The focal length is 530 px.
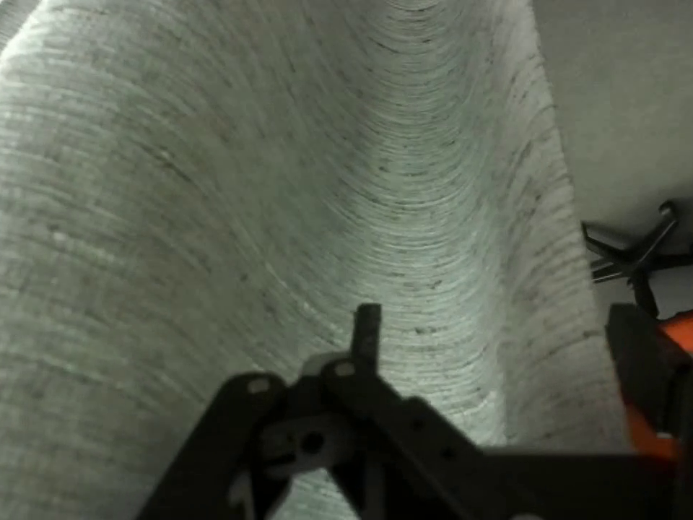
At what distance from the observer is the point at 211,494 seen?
0.281ft

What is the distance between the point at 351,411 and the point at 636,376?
3.29 inches

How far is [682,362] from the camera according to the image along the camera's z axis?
120 mm

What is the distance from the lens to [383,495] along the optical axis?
10.2 centimetres

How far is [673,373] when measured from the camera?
0.395ft

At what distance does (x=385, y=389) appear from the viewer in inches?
4.35

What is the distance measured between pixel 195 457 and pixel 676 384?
4.21 inches

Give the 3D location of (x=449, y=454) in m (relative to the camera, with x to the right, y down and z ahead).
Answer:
(0.017, 0.032, 0.085)

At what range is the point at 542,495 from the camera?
0.083 metres

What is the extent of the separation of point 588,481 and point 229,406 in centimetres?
6.8

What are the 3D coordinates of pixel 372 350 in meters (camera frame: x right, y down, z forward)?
(0.007, 0.023, 0.132)

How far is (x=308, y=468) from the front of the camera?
118 millimetres

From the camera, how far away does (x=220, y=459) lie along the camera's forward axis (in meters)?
0.093

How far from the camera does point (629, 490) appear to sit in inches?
3.26

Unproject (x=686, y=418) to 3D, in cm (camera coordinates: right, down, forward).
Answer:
(6.1, 2.9, 9.0)
